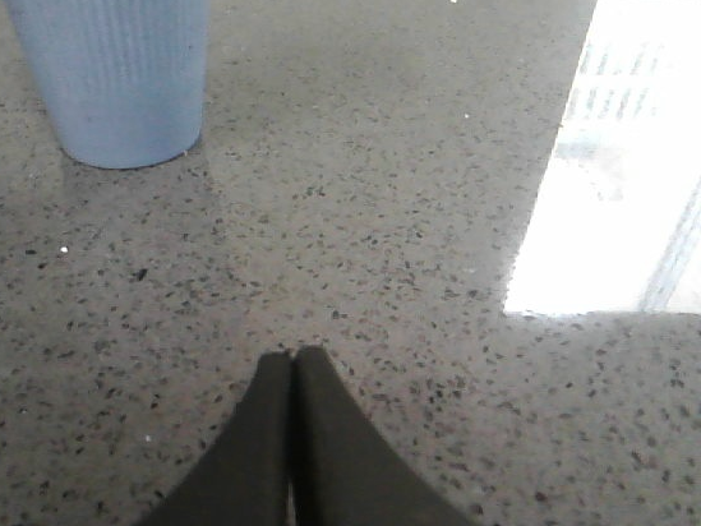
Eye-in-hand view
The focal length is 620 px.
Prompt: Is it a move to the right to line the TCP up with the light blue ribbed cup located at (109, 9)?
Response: No

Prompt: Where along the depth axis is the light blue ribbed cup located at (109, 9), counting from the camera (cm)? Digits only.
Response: 19

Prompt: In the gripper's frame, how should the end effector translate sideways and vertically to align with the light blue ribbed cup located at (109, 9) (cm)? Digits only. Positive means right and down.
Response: [-6, -7]

